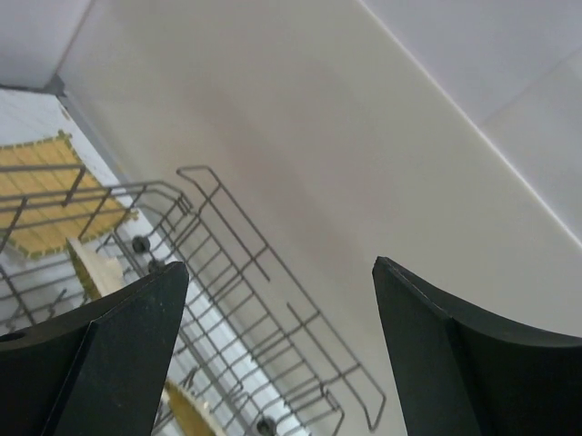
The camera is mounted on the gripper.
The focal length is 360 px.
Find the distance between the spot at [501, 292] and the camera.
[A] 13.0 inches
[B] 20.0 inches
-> [B] 20.0 inches
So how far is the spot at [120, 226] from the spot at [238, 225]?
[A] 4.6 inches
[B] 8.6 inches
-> [B] 8.6 inches
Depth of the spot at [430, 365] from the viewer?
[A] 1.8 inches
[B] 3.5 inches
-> [B] 3.5 inches
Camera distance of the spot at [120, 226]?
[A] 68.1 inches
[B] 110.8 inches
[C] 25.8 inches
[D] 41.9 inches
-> [C] 25.8 inches
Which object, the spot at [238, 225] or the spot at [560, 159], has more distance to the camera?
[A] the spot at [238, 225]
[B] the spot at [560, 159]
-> [A] the spot at [238, 225]
